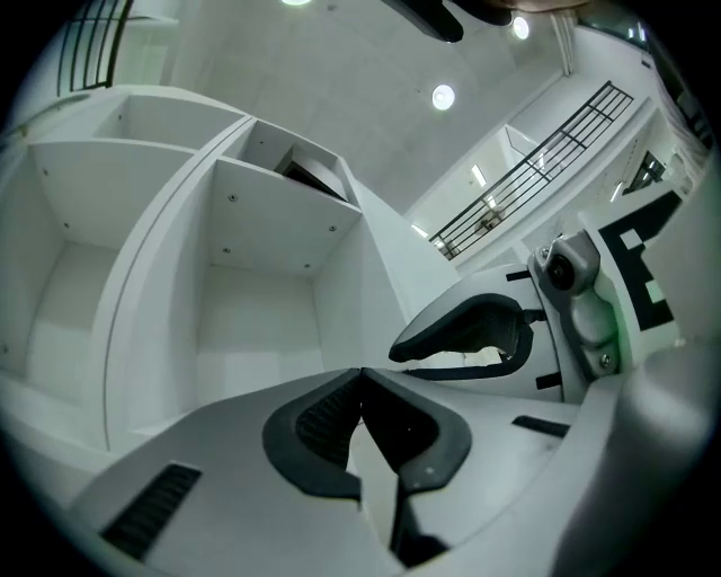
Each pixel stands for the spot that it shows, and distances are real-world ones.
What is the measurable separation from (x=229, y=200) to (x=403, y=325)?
0.346m

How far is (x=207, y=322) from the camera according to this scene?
26.7cm

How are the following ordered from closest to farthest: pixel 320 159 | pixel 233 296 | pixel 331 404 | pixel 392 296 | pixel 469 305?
pixel 331 404, pixel 469 305, pixel 392 296, pixel 233 296, pixel 320 159

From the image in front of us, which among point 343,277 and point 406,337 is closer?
point 406,337

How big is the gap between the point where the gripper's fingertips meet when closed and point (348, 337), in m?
0.233

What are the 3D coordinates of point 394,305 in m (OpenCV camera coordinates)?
(0.054, 0.032, 0.261)

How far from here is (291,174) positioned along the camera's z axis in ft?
0.793

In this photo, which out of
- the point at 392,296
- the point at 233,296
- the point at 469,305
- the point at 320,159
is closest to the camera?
the point at 469,305

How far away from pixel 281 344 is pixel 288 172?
340mm

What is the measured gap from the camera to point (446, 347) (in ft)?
0.422

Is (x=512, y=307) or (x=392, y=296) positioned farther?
(x=392, y=296)

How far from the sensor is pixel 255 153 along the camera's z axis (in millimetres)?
376

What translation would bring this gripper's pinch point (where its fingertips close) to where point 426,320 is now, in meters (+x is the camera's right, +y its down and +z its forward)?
(0.043, -0.026, 0.015)

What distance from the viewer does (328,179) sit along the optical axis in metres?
0.304

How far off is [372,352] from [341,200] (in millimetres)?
296

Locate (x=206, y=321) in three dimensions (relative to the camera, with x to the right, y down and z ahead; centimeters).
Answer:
(-30.5, 7.2, 26.6)

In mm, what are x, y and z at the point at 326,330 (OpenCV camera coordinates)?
(-83, 109, 398)

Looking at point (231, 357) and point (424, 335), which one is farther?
point (231, 357)

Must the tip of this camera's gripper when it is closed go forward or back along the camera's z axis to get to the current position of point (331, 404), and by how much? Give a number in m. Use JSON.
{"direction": "back", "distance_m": 0.035}

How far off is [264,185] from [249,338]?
29.4 cm

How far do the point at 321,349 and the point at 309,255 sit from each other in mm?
238

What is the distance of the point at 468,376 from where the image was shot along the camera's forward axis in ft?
0.288

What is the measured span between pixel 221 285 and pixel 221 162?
0.254 metres

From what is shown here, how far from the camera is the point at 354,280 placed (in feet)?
1.119

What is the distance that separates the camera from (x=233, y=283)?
340 millimetres

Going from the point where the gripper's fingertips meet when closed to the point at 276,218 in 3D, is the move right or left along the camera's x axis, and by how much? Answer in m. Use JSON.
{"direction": "left", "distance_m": 0.167}

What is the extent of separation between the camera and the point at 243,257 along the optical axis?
343 millimetres
